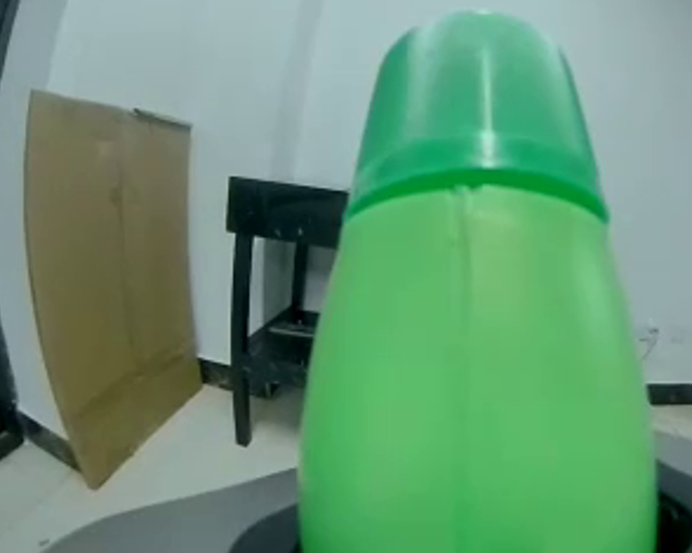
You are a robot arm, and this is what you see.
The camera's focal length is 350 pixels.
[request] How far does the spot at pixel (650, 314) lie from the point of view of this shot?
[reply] 115 centimeters.
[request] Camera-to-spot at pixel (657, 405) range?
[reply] 122 centimeters.
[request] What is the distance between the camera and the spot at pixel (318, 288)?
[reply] 150 centimeters.
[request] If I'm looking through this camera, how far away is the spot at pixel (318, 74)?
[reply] 131 centimeters.
